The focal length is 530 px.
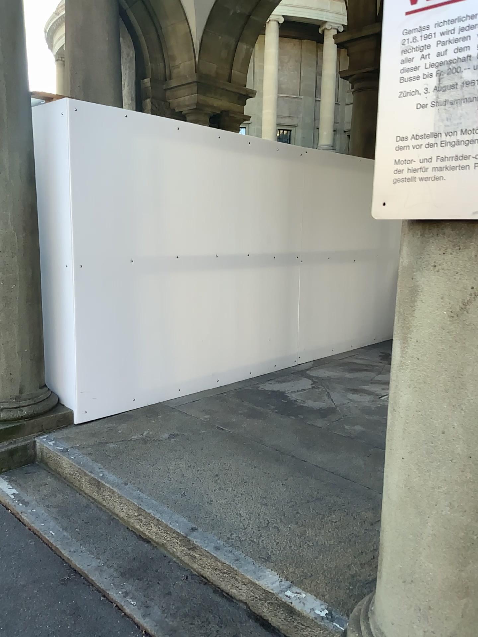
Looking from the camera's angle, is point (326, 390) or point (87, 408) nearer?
point (87, 408)

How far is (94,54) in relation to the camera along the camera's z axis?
11.6 ft

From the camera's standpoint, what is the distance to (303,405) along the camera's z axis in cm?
404

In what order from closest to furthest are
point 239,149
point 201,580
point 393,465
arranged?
1. point 393,465
2. point 201,580
3. point 239,149

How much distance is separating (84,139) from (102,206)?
43cm

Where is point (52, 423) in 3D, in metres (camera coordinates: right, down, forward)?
(-1.23, 0.74, 3.51)

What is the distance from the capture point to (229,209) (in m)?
4.37

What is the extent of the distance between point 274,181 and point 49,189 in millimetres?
2035

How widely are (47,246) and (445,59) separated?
2977 mm

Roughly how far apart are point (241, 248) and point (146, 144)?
4.08 ft

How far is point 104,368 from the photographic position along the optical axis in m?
3.68

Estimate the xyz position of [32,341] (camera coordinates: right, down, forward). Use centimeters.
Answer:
(-135, 19, 347)

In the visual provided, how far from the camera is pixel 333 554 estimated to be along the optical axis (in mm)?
2221

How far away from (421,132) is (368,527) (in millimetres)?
1859

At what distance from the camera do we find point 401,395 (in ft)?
4.50

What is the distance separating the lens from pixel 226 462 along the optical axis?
10.00 ft

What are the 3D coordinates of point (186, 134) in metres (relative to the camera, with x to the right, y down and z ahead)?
(-0.38, -1.33, 3.97)

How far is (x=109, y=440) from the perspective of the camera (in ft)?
10.9

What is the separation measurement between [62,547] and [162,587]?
0.59m

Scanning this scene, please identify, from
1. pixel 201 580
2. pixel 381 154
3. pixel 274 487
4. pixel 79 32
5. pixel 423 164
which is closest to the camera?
pixel 423 164

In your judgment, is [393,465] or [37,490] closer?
[393,465]

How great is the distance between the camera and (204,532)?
238 cm

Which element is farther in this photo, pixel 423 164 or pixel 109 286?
pixel 109 286
